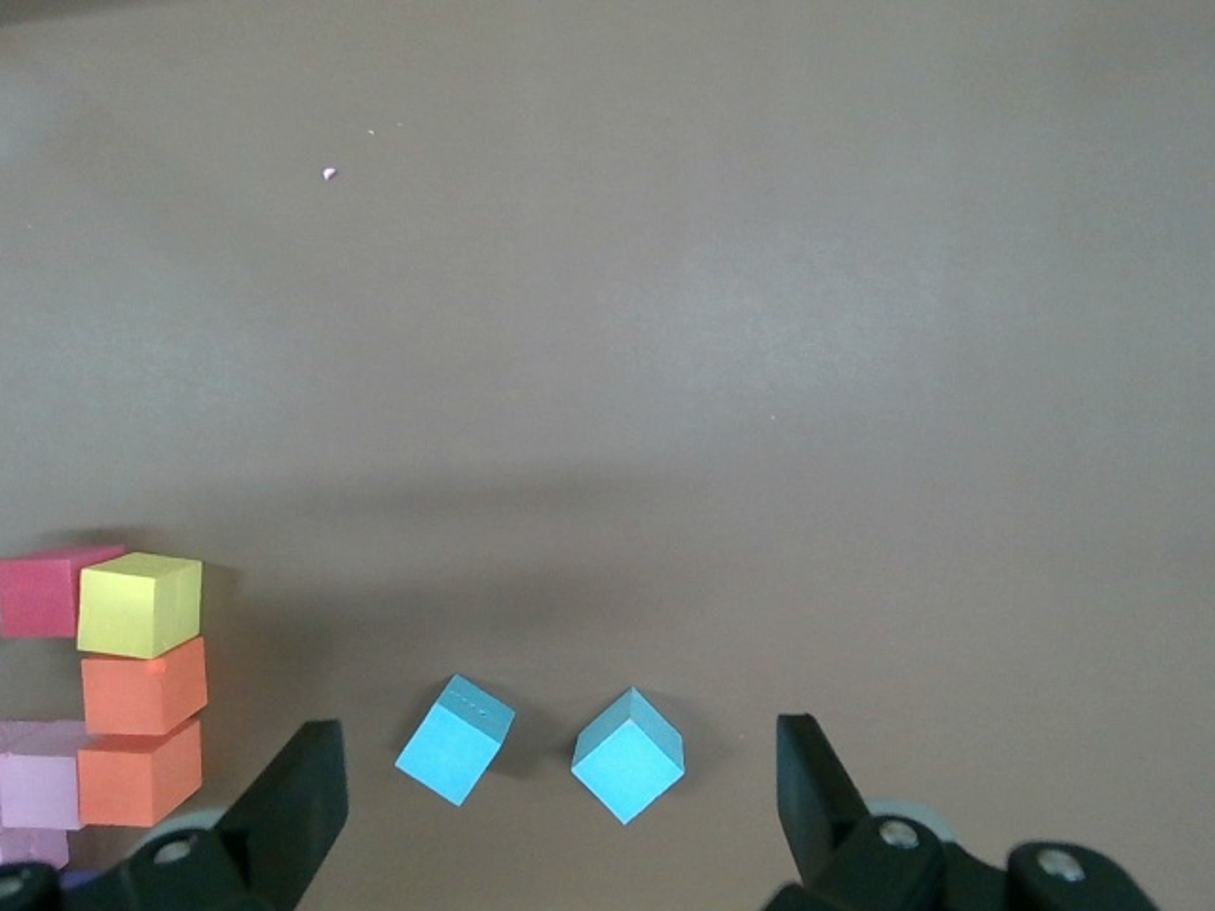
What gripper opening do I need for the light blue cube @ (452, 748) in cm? Roughly 5.8 cm.
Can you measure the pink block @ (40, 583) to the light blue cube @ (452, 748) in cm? About 33.6 cm, straight-line.
